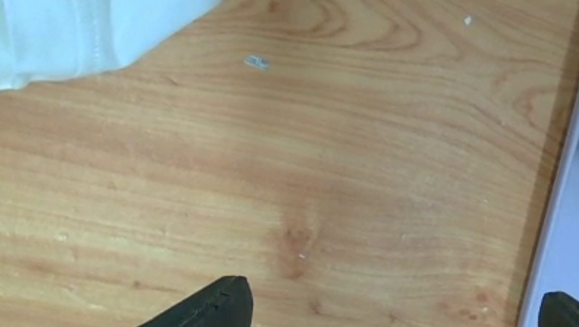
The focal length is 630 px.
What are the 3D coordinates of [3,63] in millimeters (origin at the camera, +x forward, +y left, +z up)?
(197, 80, 28)

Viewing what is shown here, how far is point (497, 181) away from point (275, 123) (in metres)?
0.098

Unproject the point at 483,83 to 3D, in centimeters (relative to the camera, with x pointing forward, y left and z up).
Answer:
(25.1, -7.9, 3.3)

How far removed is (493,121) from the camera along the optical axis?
25.6 centimetres

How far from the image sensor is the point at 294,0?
9.46 inches

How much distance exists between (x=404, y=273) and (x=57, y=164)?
0.487ft

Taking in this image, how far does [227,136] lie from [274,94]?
0.025 meters

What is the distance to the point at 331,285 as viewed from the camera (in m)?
0.280

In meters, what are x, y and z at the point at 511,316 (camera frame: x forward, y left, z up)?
(0.289, -0.107, -0.074)

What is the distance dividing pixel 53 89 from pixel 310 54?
9.5cm

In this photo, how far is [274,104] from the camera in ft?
0.830

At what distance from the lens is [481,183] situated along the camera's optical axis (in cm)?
26.5

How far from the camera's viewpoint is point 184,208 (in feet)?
0.874

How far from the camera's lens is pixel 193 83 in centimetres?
25.0

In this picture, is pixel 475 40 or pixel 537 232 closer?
pixel 475 40

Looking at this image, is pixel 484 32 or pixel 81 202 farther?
pixel 81 202

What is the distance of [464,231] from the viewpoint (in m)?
0.273

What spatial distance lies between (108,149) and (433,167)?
12.9 centimetres

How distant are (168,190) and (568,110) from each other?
16.8 centimetres

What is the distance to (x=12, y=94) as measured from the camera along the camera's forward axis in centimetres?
25.0

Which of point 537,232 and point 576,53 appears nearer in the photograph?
point 576,53
